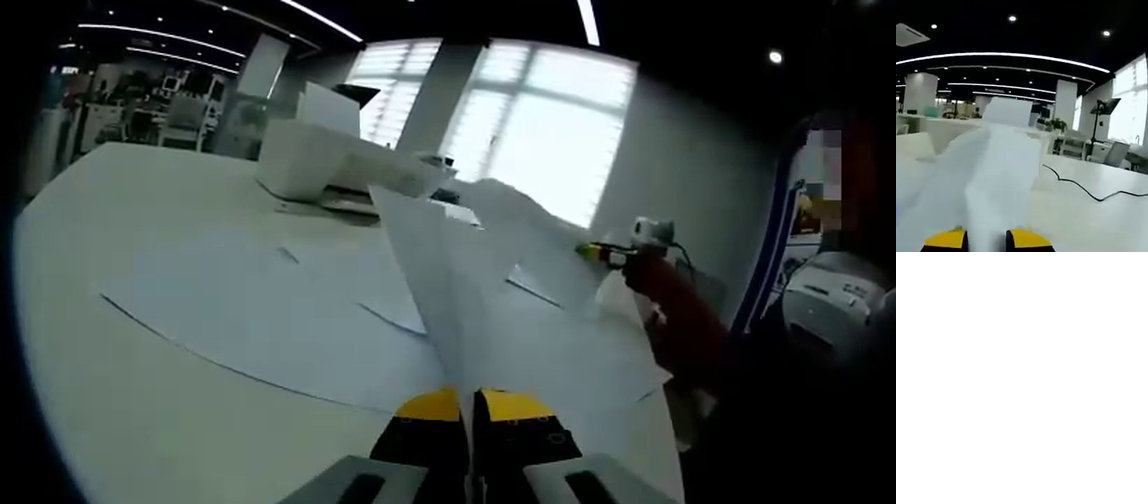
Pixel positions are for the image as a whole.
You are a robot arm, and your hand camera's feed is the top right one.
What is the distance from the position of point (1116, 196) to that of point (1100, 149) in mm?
2724

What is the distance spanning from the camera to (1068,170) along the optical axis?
2.382ft

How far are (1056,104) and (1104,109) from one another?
127.51 inches

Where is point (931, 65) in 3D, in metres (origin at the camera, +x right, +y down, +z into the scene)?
(-2.908, -2.188, 4.946)

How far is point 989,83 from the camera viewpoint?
553.8 centimetres

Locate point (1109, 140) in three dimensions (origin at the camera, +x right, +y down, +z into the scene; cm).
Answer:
(220.6, 26.6, 383.2)

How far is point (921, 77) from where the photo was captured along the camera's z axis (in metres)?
5.040

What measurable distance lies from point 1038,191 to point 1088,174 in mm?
383

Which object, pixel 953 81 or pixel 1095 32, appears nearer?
pixel 1095 32

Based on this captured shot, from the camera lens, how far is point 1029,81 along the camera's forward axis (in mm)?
5715

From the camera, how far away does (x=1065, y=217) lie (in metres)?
0.321

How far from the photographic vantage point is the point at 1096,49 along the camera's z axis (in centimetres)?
354.6

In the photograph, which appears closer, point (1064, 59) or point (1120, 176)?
point (1120, 176)

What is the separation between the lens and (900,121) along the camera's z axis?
3074 mm

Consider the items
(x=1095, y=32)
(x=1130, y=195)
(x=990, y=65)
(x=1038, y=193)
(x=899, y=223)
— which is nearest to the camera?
(x=899, y=223)

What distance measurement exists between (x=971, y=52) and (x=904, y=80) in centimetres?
286.5

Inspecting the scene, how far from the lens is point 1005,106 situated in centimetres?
83.9
